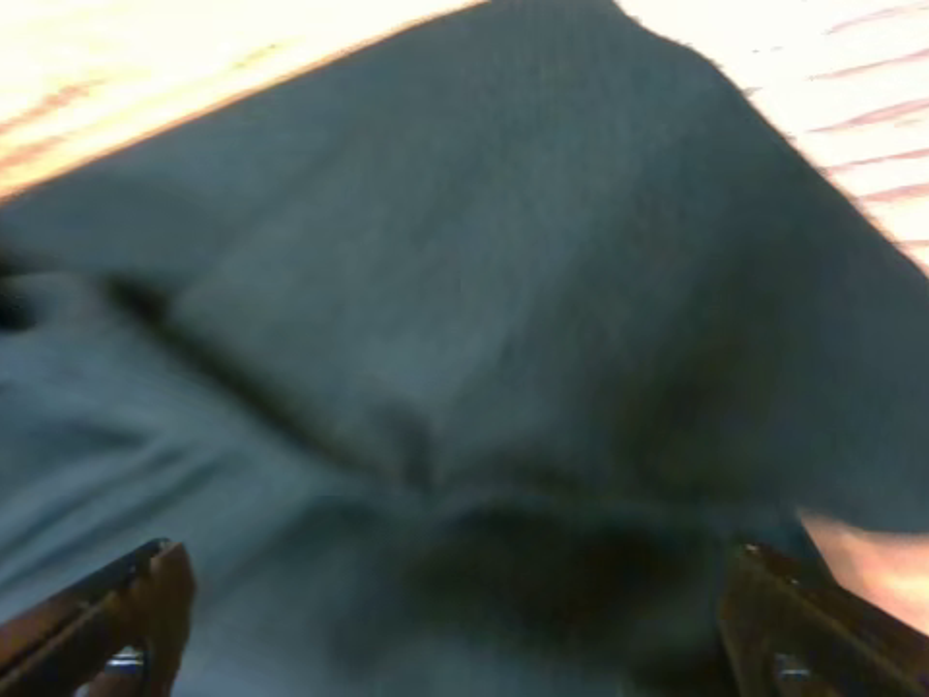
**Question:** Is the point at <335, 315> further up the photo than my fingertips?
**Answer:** Yes.

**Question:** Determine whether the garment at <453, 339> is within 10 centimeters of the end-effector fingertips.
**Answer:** Yes.

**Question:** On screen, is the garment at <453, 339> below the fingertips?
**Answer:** No.

